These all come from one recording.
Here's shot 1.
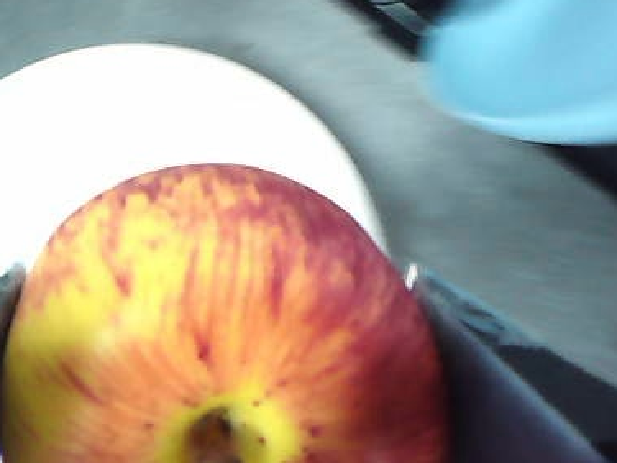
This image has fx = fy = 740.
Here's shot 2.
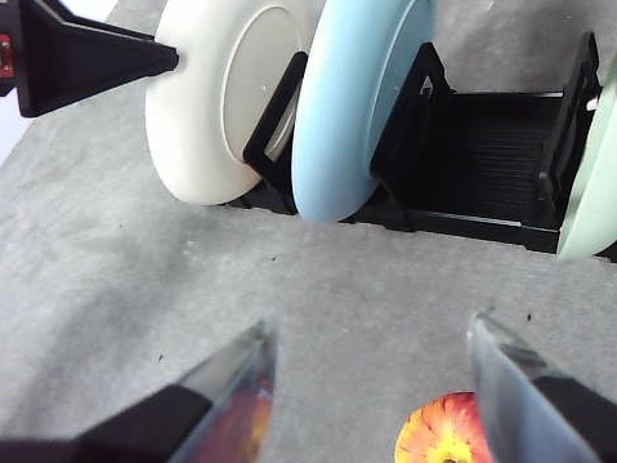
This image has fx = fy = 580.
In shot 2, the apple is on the right.
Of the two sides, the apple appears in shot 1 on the left.
